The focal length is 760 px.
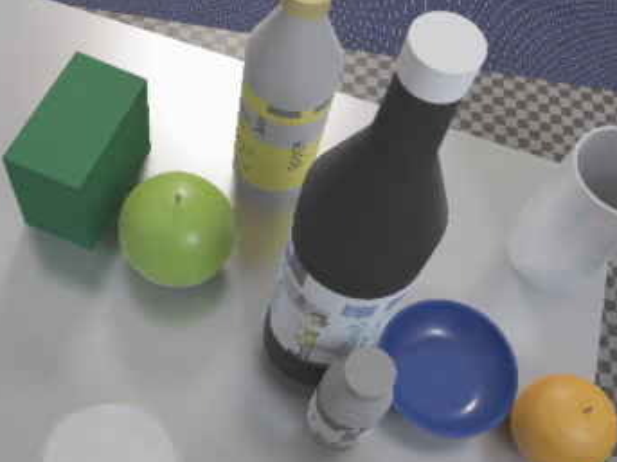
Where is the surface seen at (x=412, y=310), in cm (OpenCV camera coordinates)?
(7.4, 5.7, 54.5)

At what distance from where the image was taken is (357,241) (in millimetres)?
361

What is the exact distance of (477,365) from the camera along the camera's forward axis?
55.1cm

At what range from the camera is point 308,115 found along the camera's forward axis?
1.670 feet

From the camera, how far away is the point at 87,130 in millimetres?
502

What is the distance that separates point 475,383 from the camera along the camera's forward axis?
0.545 metres

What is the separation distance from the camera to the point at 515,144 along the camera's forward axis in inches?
26.13

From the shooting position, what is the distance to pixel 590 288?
60.4cm

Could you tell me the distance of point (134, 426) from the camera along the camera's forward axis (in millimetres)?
389

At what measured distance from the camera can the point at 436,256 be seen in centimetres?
59.7
